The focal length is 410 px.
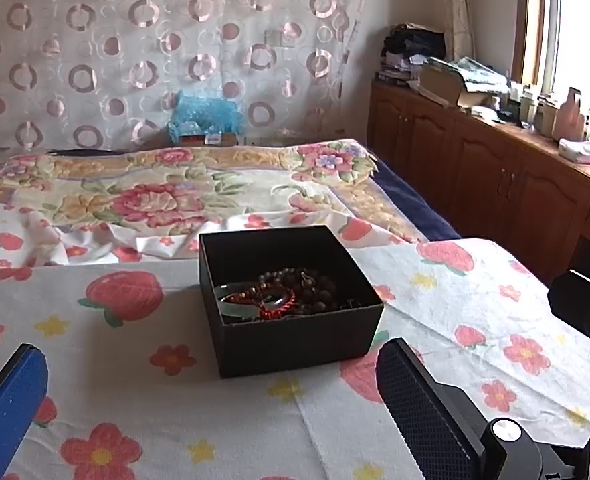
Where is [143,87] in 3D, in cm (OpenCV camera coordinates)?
(-75.4, -78.9, 190.6)

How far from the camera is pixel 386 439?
270mm

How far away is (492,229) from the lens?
1.578 meters

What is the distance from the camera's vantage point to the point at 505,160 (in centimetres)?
147.2

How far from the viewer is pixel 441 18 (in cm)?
211.6

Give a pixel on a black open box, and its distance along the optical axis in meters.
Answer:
(306, 343), 0.305 meters

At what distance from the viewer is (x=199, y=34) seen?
1880 mm

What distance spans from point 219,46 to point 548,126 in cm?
165.4

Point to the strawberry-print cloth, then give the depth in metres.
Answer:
[160,477], 0.220 metres

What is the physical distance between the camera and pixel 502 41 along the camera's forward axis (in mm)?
1767

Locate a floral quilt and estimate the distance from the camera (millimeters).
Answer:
[174, 189], 1233 millimeters

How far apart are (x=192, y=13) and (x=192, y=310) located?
1920 millimetres

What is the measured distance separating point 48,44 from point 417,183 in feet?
6.549

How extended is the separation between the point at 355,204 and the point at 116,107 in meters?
1.385

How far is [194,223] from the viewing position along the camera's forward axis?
3.454ft

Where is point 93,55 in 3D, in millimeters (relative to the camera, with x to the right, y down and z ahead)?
(-965, -931, 1721)

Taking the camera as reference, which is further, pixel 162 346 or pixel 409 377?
pixel 162 346

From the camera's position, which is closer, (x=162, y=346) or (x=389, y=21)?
(x=162, y=346)

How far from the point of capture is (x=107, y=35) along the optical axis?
1697mm

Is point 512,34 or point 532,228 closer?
point 532,228

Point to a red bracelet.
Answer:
(273, 300)
